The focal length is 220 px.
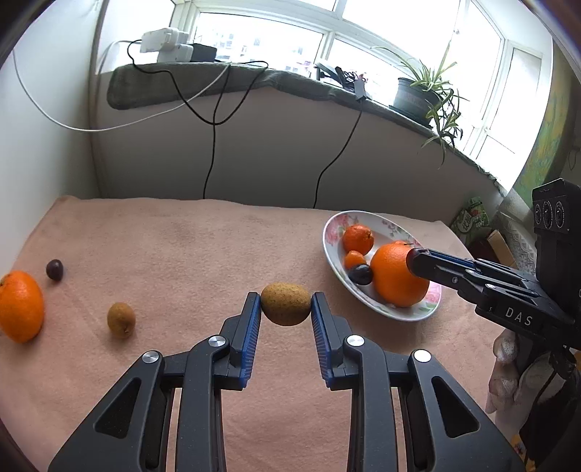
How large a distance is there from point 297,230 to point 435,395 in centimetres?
26.9

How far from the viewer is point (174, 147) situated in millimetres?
352

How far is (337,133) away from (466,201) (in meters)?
0.686

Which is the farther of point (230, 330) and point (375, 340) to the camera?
point (375, 340)

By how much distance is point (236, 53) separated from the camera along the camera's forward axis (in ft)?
2.638

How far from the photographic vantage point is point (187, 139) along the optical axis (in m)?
0.350

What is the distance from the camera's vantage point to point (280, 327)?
19.4 centimetres

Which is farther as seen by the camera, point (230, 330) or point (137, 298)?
point (137, 298)

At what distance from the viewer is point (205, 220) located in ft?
0.880

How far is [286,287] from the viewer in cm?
11.6

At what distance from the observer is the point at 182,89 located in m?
0.284

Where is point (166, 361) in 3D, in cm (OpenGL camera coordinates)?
(-4.5, -4.5, -6.7)

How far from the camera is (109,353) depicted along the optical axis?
12.5 centimetres

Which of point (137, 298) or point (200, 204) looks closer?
point (137, 298)

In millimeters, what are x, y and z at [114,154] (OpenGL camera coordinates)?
(-344, 174, -325)

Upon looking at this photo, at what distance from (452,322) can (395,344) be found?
0.123 meters

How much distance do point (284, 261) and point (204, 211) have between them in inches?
4.96
